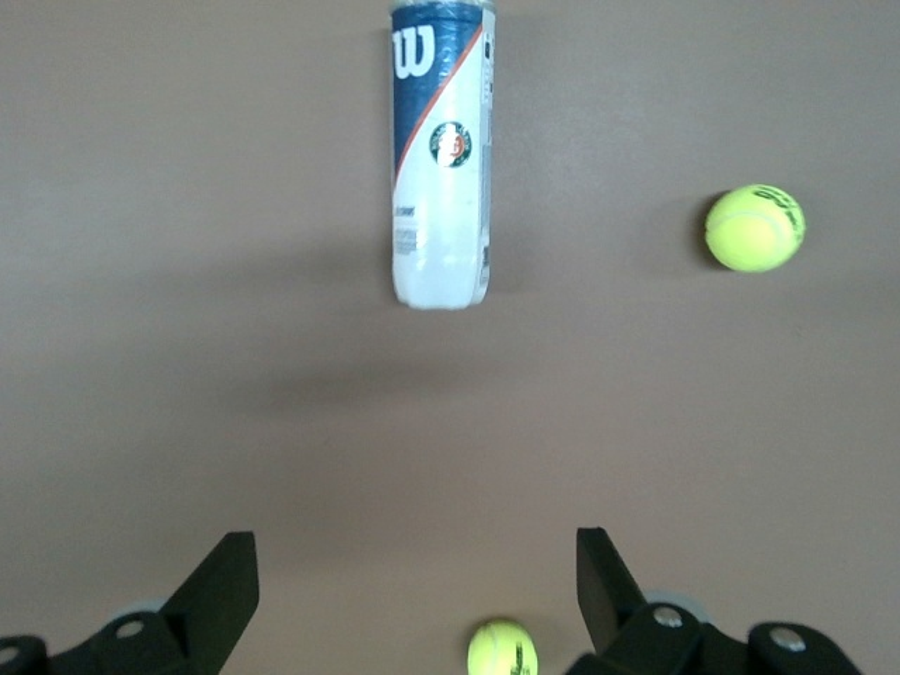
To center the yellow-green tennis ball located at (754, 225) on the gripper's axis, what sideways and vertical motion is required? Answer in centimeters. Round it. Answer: Aligning the claw with the yellow-green tennis ball located at (754, 225) in the end effector's frame takes 24 cm to the right and 12 cm up.
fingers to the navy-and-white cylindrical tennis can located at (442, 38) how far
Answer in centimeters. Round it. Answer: About 32 cm from the navy-and-white cylindrical tennis can located at (442, 38).
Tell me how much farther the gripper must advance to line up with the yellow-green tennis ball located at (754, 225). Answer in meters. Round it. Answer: Close to 0.25 m.
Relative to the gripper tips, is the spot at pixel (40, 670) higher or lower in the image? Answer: In the image, the spot at pixel (40, 670) appears lower than the gripper tips.
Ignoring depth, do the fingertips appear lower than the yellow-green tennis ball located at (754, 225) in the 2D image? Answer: Yes.
